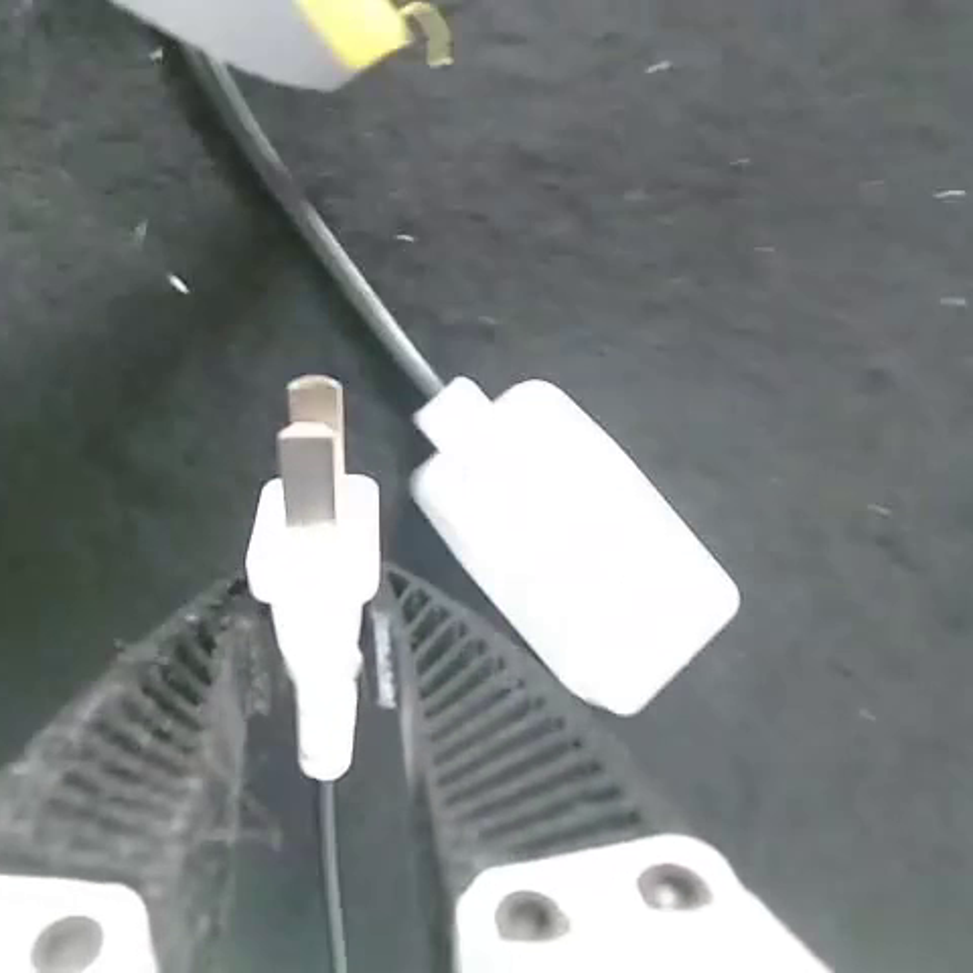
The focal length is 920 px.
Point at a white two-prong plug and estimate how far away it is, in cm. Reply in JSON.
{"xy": [313, 532], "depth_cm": 11.2}
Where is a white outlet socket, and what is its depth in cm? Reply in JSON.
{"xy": [574, 540], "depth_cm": 14.4}
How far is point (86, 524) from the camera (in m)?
0.148
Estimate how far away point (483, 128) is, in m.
0.165
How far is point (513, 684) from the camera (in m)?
0.102
